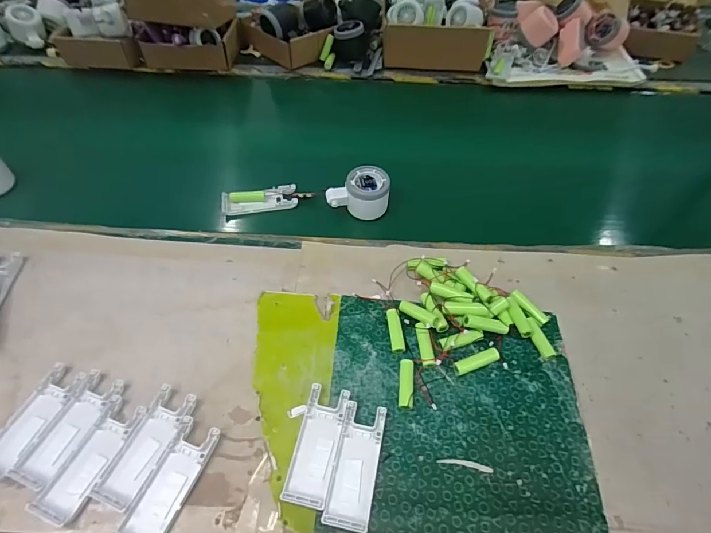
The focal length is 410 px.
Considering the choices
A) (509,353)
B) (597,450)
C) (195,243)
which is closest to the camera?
(597,450)

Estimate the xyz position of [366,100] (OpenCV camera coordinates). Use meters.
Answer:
(0.026, -0.384, 0.944)

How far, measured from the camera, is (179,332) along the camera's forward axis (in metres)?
0.46

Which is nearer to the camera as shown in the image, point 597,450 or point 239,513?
point 239,513

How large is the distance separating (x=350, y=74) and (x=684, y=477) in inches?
29.86

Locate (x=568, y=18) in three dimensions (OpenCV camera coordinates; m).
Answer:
(0.416, -0.485, 0.801)

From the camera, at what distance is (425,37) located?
0.77m

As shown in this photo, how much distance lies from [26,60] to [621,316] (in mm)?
1104

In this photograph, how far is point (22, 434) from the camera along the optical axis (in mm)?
386

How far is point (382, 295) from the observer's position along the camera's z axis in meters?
0.48

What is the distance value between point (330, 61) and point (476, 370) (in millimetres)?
652

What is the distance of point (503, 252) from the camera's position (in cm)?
52.3

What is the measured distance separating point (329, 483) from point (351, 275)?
0.749 feet

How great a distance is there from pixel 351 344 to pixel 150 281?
0.845ft

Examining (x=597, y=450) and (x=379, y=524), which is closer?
(x=379, y=524)

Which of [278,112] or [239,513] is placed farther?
[278,112]

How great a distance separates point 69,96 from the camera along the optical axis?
84.2 centimetres

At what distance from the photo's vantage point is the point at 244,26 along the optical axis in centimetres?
81.9

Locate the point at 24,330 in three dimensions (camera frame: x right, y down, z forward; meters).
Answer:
(-0.364, 0.071, 0.451)

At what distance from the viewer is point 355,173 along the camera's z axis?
557mm

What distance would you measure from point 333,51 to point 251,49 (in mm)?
167

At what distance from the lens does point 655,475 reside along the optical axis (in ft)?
1.23

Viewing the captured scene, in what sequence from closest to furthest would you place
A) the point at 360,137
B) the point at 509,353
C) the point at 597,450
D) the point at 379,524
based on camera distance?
the point at 379,524, the point at 597,450, the point at 509,353, the point at 360,137
